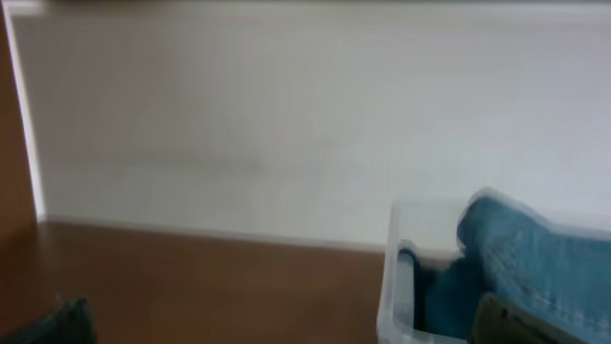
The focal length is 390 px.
The spot at pixel (x=467, y=52) lies at roughly 56.2 cm from the camera.
From where the picture was taken, the spot at pixel (x=339, y=306) is about 49.5 cm away.
In this image, the depth of the spot at pixel (x=334, y=92) is roughly 59.6 cm.
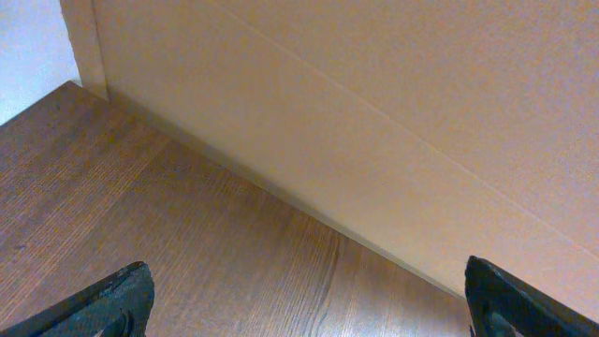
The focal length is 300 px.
The spot at pixel (x=570, y=65) lies at roughly 21.4 cm from the camera.
From where the picture was taken, the spot at pixel (x=198, y=41) is about 32.7 cm away.
In this image, the depth of the spot at pixel (x=360, y=175) is roughly 36.9 cm.
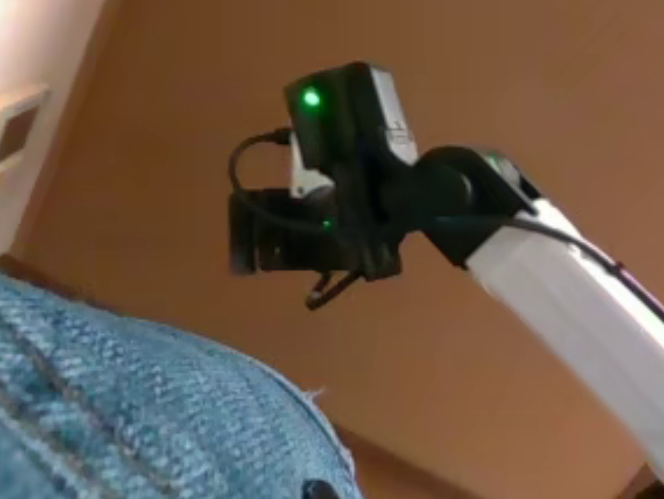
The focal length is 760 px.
The spot at pixel (x=350, y=117) lies at roughly 49.9 cm from the camera.
From where the picture was taken, the spot at pixel (x=301, y=332) is about 96.5 cm away.
In this image, the depth of the spot at pixel (x=425, y=148) is roughly 87.0 cm.
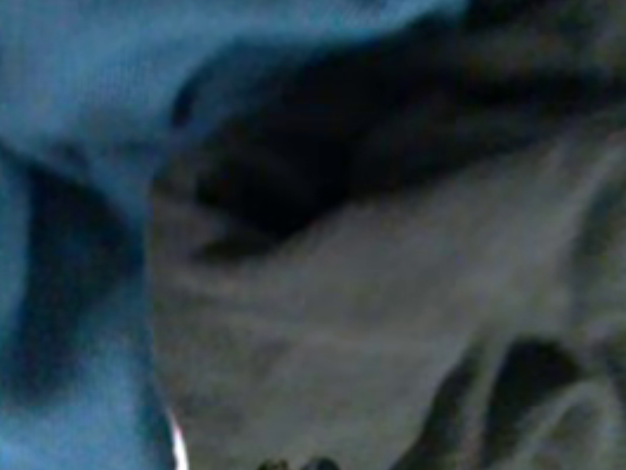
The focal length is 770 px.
The spot at pixel (x=74, y=204) lies at roughly 14.7 cm from the camera.
From where the picture was taken, the spot at pixel (x=81, y=438) is about 14.1 cm away.
In this image, the depth of the spot at pixel (x=145, y=74) is roughly 13.8 cm.
